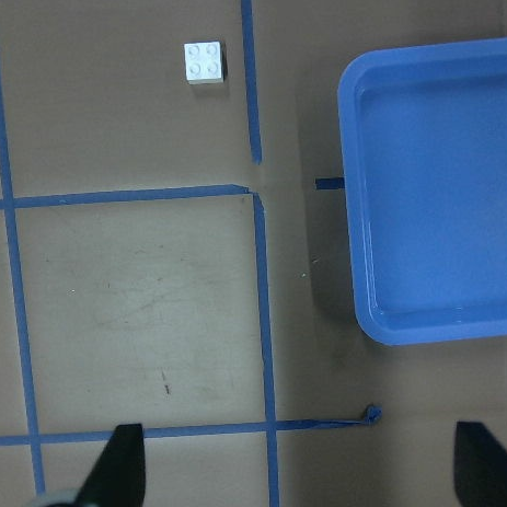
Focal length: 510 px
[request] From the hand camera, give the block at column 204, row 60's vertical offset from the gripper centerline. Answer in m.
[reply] up: 0.190 meters
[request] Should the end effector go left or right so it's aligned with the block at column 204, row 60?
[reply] left
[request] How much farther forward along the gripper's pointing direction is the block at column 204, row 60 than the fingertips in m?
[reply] 0.323 meters
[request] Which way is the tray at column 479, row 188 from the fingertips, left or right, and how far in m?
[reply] right: 0.193 meters
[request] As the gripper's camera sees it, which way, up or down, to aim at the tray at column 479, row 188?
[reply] up
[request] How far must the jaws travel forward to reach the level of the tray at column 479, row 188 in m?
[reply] 0.341 meters
